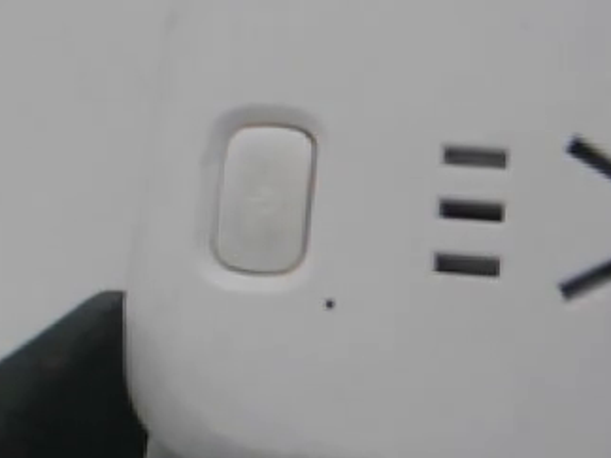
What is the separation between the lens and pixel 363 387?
0.104 m

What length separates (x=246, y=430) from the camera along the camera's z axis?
0.350ft

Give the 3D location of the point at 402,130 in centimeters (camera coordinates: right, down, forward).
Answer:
(1.1, -1.1, 10.8)

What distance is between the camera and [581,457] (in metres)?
0.098

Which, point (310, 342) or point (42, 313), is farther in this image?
point (42, 313)

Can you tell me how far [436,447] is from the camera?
0.102m

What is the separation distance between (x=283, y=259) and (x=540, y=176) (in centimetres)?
3.1

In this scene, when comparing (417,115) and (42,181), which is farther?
(42,181)

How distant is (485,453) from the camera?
0.100 meters

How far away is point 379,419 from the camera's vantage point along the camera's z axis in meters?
0.103

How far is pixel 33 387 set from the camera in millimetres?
99

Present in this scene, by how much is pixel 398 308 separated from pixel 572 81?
33mm

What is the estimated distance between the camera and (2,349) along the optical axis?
5.86 inches

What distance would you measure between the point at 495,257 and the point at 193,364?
0.119ft

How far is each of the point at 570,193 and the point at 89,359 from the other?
56mm

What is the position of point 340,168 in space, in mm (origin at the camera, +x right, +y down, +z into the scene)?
(4, -7, 109)

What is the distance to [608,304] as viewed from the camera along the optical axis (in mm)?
100

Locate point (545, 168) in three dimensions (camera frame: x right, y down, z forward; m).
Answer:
(0.027, -0.007, 0.103)

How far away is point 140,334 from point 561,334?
0.048m

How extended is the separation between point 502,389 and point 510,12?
44 millimetres

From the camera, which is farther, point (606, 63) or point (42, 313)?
point (42, 313)
